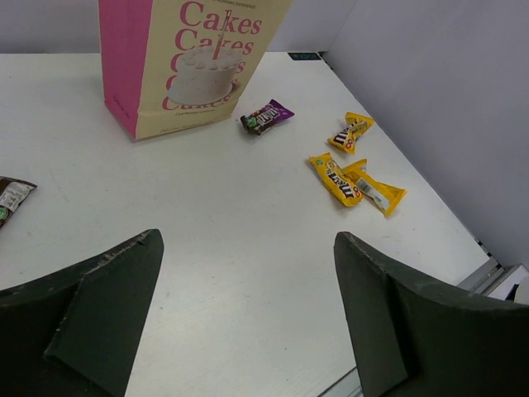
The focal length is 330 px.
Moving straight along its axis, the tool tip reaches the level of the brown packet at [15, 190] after 19 cm.
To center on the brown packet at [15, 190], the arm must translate left.
